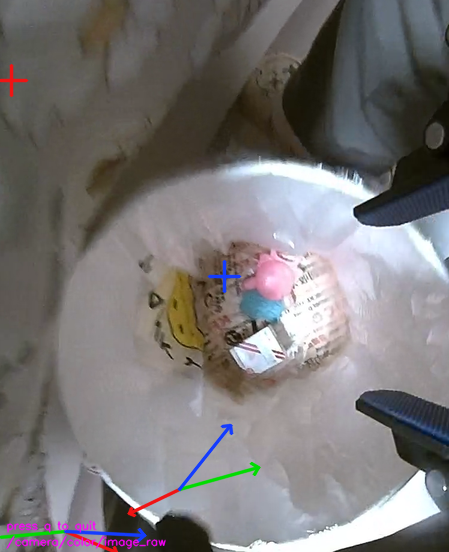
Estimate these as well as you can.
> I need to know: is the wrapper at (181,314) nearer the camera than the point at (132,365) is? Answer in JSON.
{"answer": false}
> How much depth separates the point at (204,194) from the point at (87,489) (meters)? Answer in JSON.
{"answer_m": 0.304}
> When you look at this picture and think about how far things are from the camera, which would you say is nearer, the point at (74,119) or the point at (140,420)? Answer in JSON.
{"answer": "point at (74,119)"}
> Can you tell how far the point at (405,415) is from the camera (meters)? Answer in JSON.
{"answer_m": 0.083}
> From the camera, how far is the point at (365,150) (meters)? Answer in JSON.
{"answer_m": 0.283}
